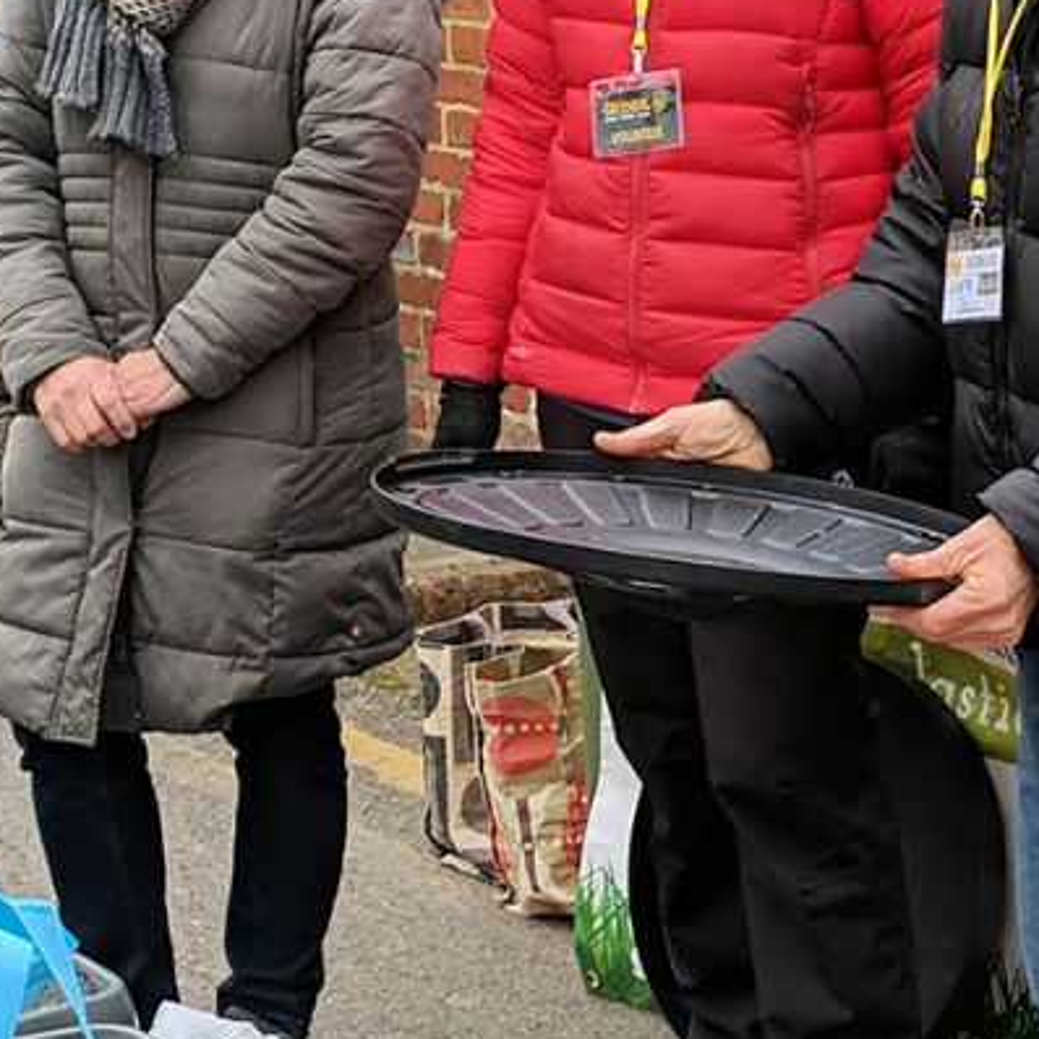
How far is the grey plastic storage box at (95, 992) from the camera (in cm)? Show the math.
Endpoints: (18, 1029), (136, 1019)
Real span ≈ 12.0 cm
Apparent span = √((136 - 18)² + (1029 - 1019)²) = 118 px
Focal length ≈ 3140 px
Distance = focal length × real span / apparent span = 3140 × 12.0 / 118 = 319.3 cm
